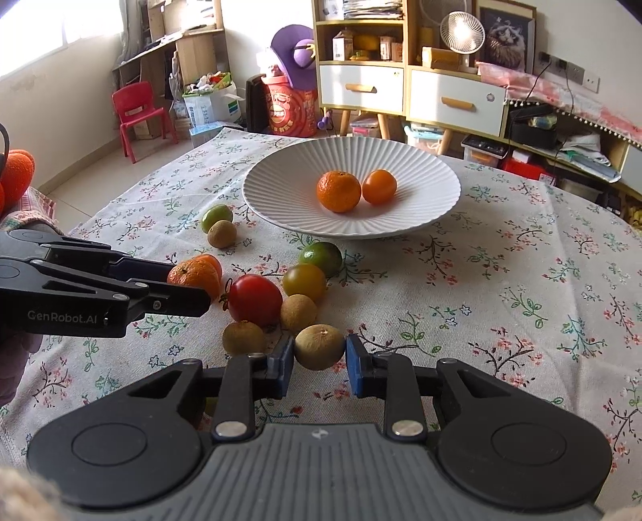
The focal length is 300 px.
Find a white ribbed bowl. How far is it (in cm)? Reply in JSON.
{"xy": [279, 188], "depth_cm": 29.0}
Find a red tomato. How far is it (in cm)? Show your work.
Position in the image: (255, 301)
Endpoints: (228, 293), (281, 305)
Span in the image = sqrt((281 - 228)**2 + (305 - 293)**2) = 54 px
Actual span ~ 3.6 cm
Depth = focal length * actual span / span in the image = 300 * 3.6 / 54 = 20.0 cm
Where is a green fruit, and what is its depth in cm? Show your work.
Position in the image: (324, 255)
Endpoints: (305, 247), (341, 266)
Span in the image = sqrt((341 - 305)**2 + (266 - 247)**2) = 41 px
Actual span ~ 3.1 cm
Depth = focal length * actual span / span in the image = 300 * 3.1 / 41 = 22.7 cm
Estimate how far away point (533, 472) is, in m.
0.034
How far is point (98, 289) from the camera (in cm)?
9.9
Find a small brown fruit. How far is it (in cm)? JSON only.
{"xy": [221, 236], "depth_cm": 26.1}
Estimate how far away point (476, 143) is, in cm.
95.3
